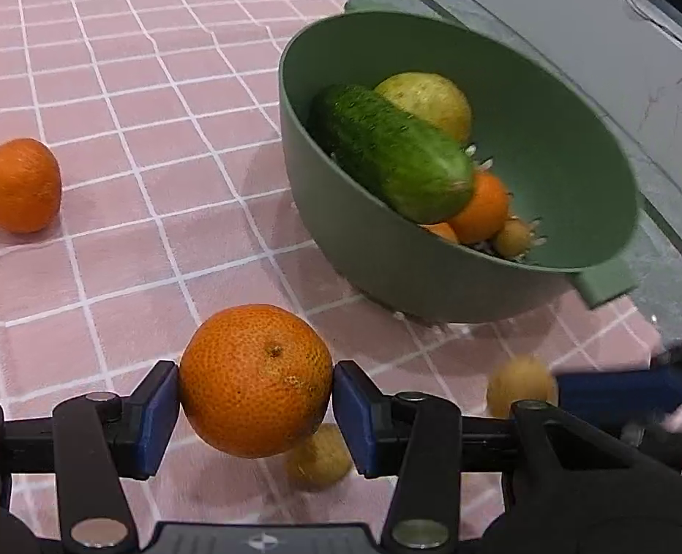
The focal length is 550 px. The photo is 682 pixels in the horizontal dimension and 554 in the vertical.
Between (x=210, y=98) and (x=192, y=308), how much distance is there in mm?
164

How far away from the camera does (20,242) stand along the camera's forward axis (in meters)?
0.24

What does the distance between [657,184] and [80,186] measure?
1.39m

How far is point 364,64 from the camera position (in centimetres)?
30.5

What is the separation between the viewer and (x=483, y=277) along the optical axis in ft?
0.67

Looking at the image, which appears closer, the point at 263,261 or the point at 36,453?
the point at 36,453

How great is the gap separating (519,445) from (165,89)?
0.33 metres

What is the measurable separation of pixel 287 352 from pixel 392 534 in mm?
84

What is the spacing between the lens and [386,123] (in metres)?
0.21

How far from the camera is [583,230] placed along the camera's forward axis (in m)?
0.29

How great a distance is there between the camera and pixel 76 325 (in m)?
0.22

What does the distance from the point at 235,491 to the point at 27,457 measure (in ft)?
0.42

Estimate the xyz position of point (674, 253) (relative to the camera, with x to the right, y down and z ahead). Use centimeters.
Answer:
(77.0, -4.0, 108.3)

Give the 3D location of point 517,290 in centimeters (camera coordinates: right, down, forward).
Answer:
(7.1, 0.6, 21.2)

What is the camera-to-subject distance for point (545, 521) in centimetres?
6.4

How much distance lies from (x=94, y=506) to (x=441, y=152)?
15.1 cm

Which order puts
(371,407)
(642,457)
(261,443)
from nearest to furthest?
(642,457), (371,407), (261,443)

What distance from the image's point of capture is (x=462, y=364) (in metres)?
0.27

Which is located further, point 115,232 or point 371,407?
point 115,232

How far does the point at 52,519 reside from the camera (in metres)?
0.17

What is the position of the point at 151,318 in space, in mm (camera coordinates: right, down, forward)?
(-85, 20, 236)

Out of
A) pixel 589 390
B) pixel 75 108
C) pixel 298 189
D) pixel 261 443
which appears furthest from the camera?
pixel 75 108

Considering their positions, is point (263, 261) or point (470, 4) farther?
point (470, 4)
